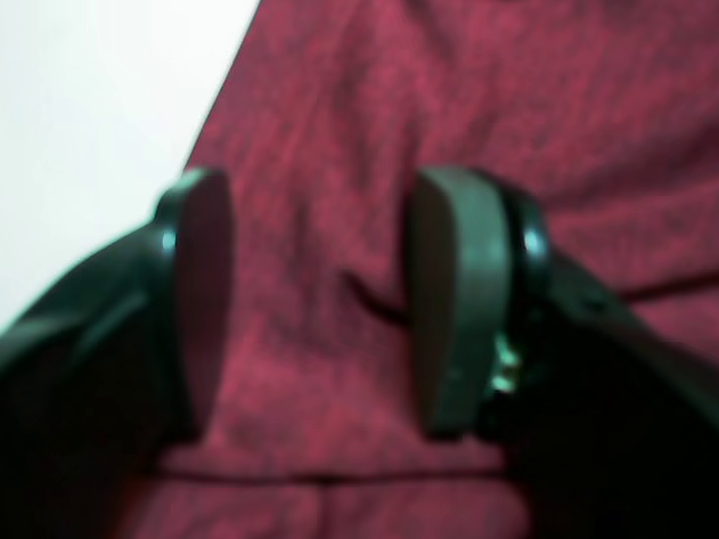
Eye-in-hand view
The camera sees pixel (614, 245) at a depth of 11cm.
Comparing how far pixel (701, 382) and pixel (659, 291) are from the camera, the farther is pixel (659, 291).
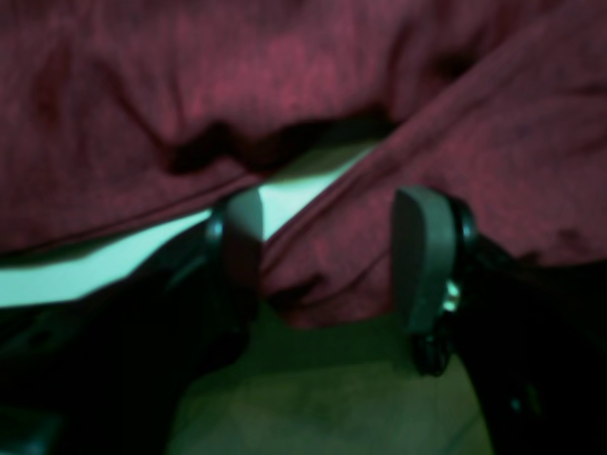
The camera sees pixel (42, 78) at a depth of 10cm.
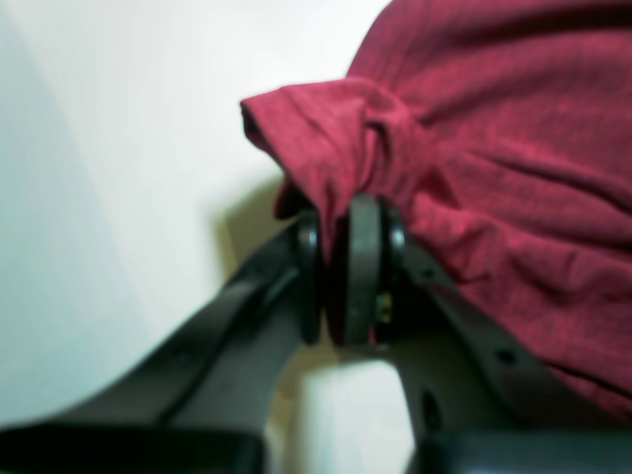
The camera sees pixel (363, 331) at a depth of 10cm.
